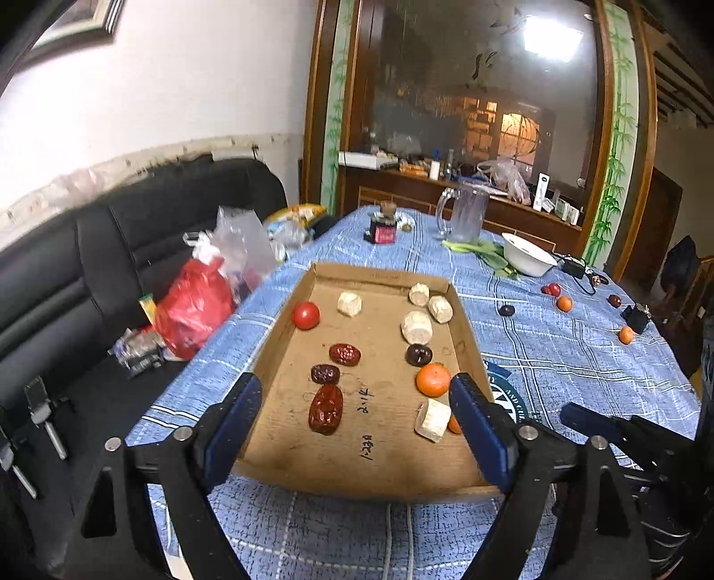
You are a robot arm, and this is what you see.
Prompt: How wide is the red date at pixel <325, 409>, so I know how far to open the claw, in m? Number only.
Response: 0.026

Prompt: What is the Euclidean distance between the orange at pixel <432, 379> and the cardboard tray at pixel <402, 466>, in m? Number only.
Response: 0.086

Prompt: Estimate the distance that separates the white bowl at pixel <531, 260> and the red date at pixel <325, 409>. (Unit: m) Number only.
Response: 0.518

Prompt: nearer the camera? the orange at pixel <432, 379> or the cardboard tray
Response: cardboard tray

